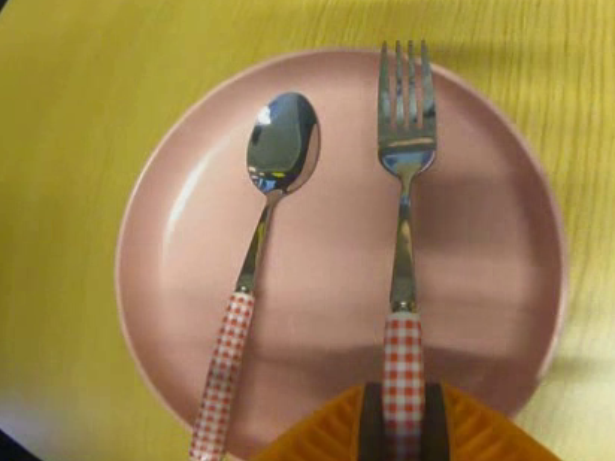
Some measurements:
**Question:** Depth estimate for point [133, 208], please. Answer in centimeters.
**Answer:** 23.6 centimeters.

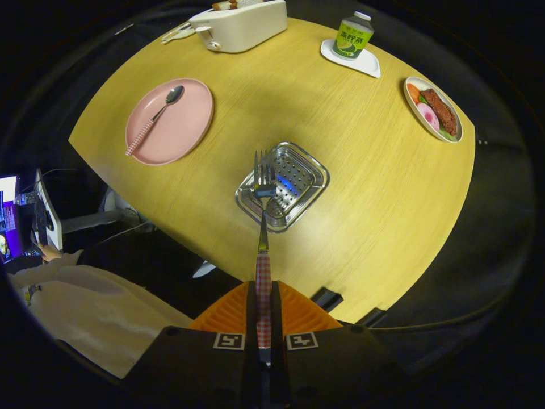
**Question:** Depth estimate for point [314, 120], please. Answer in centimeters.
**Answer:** 28.1 centimeters.

